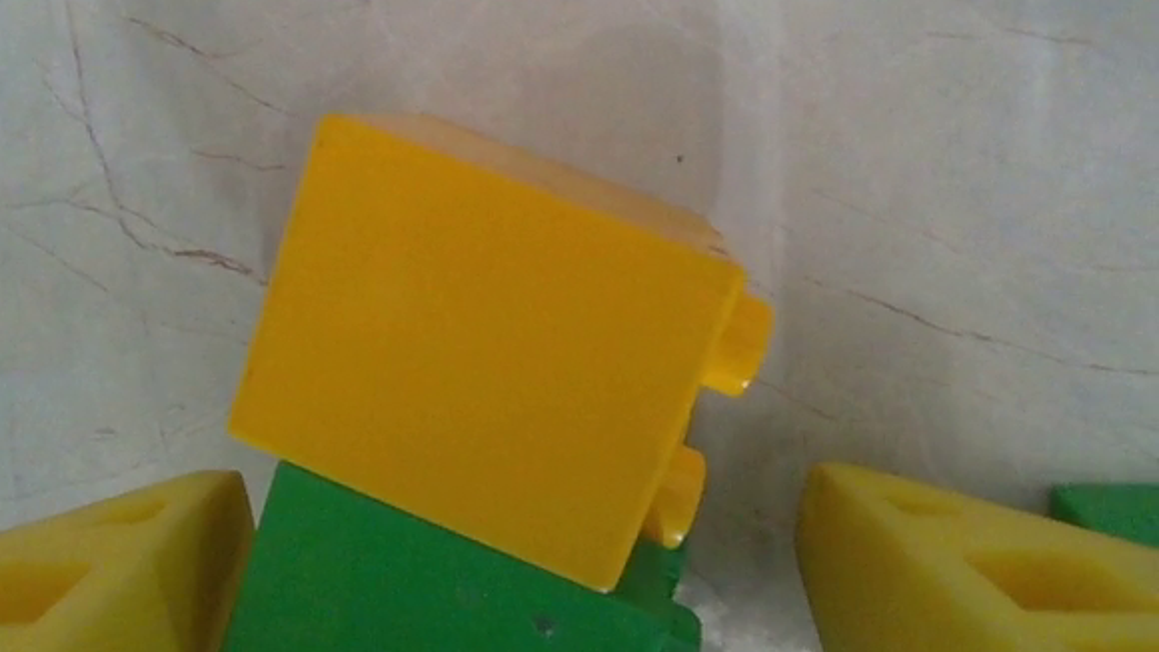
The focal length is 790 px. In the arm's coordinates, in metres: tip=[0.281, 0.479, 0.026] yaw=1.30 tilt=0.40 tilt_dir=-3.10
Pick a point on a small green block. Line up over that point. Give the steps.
Small green block: pixel (362, 595)
Going straight down, the gripper lands at: (522, 509)
Offset right in the picture ≈ -0.012 m
Offset up in the picture ≈ 0.002 m
Picture right, in the arm's axes = (cos(yaw), sin(yaw)) = (cos(1.30), sin(1.30)) = (0.267, 0.964)
Picture up, in the arm's axes = (-sin(yaw), cos(yaw)) = (-0.964, 0.267)
Move = offset right * picture right + offset up * picture up = -0.012 * (0.267, 0.964) + 0.002 * (-0.964, 0.267) = (-0.005, -0.011) m
Target = tip + move = (0.281, 0.479) + (-0.005, -0.011) = (0.276, 0.468) m
Length of the move = sqrt((-0.005)^2 + (-0.011)^2) = 0.012 m
Lined up to begin with (within 0.02 m)? 0.012 < 0.02, so yes
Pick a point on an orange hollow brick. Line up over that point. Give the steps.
Orange hollow brick: pixel (494, 331)
Going straight down, the gripper lands at: (522, 509)
Offset right in the picture ≈ 0.001 m
Offset up in the picture ≈ 0.027 m
Picture right, in the arm's axes = (cos(yaw), sin(yaw)) = (cos(1.30), sin(1.30)) = (0.267, 0.964)
Picture up, in the arm's axes = (-sin(yaw), cos(yaw)) = (-0.964, 0.267)
Move = offset right * picture right + offset up * picture up = 0.001 * (0.267, 0.964) + 0.027 * (-0.964, 0.267) = (-0.026, 0.008) m
Target = tip + move = (0.281, 0.479) + (-0.026, 0.008) = (0.255, 0.487) m
Length of the move = sqrt((-0.026)^2 + 0.008^2) = 0.027 m
Lined up to begin with (within 0.02 m)? 0.027 >= 0.02, so no
